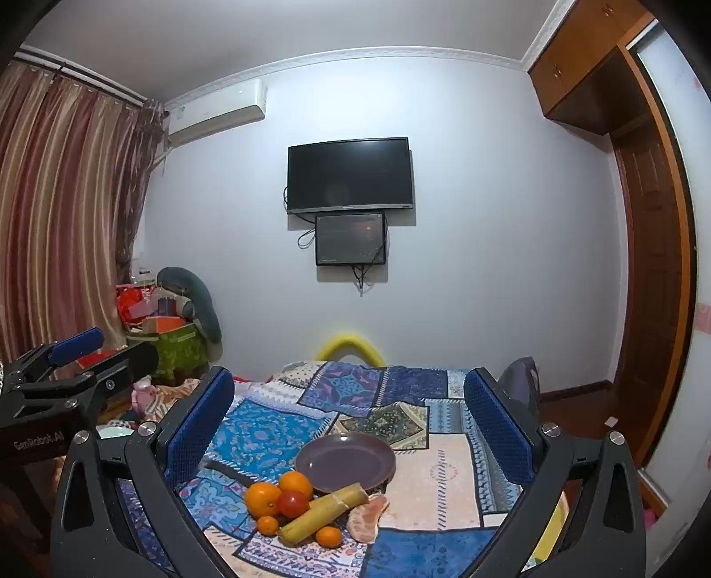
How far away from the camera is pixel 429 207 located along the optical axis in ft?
4.847

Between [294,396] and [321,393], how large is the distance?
0.253 ft

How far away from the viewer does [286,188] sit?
5.203 feet

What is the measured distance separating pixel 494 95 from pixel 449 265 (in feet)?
4.215

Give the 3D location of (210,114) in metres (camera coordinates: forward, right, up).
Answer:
(1.474, -0.972, 1.285)

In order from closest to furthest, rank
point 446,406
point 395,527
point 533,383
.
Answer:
1. point 395,527
2. point 446,406
3. point 533,383

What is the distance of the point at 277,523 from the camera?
29.5 centimetres

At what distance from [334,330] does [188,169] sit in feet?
5.353

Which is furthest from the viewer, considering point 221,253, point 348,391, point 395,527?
point 221,253

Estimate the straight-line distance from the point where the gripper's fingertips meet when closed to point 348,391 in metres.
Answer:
0.702

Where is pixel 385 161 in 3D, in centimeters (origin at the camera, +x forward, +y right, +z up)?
(141.8, 21.7, 75.5)

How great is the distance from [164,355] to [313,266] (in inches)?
41.84

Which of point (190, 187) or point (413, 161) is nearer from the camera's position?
point (413, 161)

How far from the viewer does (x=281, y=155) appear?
1.573m

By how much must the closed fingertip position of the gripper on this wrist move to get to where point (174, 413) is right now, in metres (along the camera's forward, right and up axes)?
(-0.050, -0.064, -0.007)

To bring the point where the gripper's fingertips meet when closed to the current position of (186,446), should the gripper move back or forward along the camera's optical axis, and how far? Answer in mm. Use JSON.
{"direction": "back", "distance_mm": 56}

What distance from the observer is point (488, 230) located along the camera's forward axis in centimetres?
143.7

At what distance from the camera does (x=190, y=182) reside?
5.552 ft

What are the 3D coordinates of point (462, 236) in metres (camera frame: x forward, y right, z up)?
(1.466, 0.666, 0.339)

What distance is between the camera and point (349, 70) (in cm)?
143.5

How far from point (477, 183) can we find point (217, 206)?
5.518 feet

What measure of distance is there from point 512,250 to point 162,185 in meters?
2.590

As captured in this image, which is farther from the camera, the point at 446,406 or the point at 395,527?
the point at 446,406

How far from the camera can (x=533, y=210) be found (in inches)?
54.00

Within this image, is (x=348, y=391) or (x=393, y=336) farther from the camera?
(x=393, y=336)

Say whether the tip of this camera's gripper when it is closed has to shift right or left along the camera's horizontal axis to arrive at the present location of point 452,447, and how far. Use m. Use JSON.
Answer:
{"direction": "right", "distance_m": 0.224}

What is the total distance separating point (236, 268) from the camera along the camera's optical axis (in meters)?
1.687
